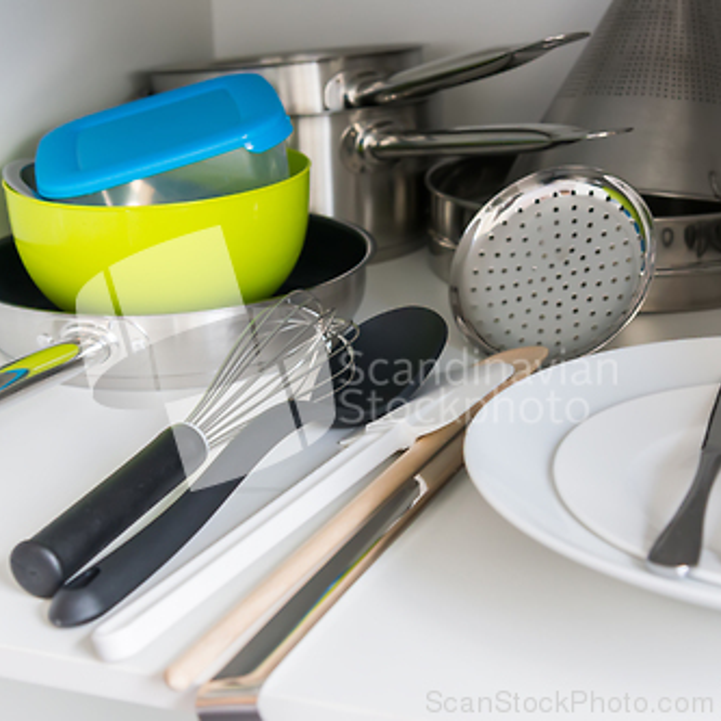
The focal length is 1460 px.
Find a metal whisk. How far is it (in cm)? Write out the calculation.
Pixel: (185, 449)
Opposite edges: (20, 583), (341, 319)
Apparent span = √((341 − 20)² + (583 − 319)²) = 416 px
True span ≈ 22.1 cm
Distance from the camera = focal length × true span / apparent span = 1460 × 22.1 / 416 = 77.6 cm
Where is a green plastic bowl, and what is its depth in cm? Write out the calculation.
Pixel: (161, 247)
Opposite edges: (20, 254), (302, 241)
Apparent span = √((302 − 20)² + (254 − 241)²) = 282 px
True span ≈ 16.7 cm
Distance from the camera = focal length × true span / apparent span = 1460 × 16.7 / 282 = 86.5 cm
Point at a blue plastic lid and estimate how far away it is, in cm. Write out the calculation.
Pixel: (161, 135)
Opposite edges: (35, 169), (280, 102)
Apparent span = √((280 − 35)² + (169 − 102)²) = 254 px
True span ≈ 15.0 cm
Distance from the camera = focal length × true span / apparent span = 1460 × 15.0 / 254 = 86.2 cm
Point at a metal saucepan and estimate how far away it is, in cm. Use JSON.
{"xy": [113, 336], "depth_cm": 84.4}
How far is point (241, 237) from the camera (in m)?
0.876
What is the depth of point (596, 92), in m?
1.011
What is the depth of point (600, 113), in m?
0.998
